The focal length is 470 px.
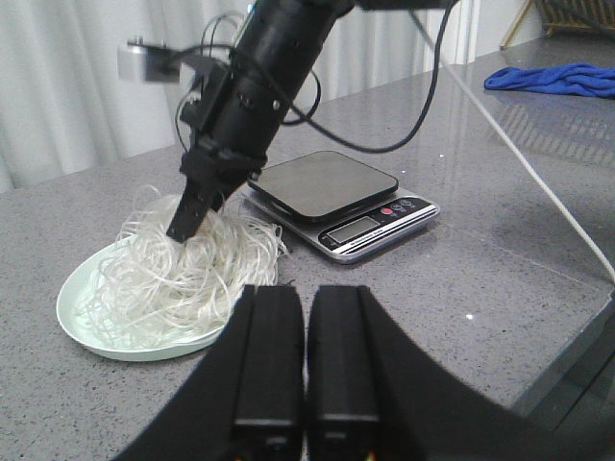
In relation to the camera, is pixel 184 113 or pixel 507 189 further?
pixel 507 189

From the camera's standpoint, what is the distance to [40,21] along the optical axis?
2.042ft

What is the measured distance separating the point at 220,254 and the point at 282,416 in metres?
0.328

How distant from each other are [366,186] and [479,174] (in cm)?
18.9

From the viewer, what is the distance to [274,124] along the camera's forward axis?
1.146 feet

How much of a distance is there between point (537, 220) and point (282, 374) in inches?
19.72

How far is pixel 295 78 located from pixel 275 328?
0.269 m

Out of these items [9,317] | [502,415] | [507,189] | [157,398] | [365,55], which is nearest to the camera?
[502,415]

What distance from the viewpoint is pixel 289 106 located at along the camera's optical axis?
34.8 centimetres

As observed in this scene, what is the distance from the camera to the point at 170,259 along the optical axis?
374 mm

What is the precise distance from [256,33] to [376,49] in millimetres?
778

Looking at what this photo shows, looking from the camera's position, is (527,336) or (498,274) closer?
(527,336)

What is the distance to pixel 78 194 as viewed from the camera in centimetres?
64.6

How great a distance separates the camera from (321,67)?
983mm

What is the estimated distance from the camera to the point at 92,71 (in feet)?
2.381

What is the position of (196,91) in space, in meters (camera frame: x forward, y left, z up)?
(0.409, 0.097, 0.102)

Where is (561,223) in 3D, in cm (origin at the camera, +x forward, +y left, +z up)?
(50.7, -27.0, -1.5)

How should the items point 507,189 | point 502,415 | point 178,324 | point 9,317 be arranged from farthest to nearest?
point 507,189, point 9,317, point 178,324, point 502,415

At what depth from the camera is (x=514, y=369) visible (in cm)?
33.6

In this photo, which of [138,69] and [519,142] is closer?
[138,69]

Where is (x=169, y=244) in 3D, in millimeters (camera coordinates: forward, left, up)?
(382, 112, -29)

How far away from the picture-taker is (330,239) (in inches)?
18.14

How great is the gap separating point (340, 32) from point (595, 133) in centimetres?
49.9
